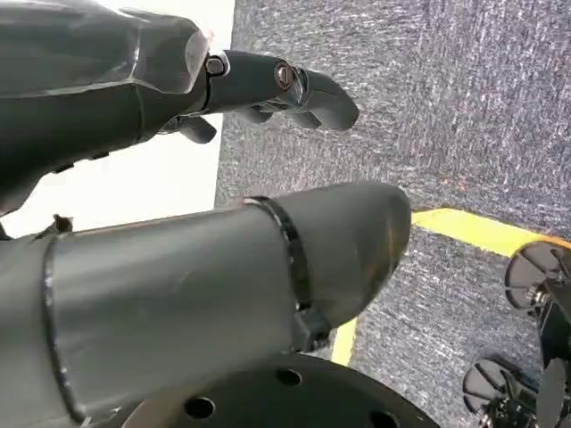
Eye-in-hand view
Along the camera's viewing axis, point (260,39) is 84.9 centimeters out.
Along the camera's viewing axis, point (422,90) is 57.3 centimeters out.
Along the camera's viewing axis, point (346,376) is 12.5 centimeters out.
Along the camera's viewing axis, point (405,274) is 61.8 centimeters out.
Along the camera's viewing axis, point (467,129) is 52.9 centimeters out.
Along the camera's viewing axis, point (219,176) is 100.5 centimeters out.
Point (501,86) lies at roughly 49.3 centimeters from the camera.
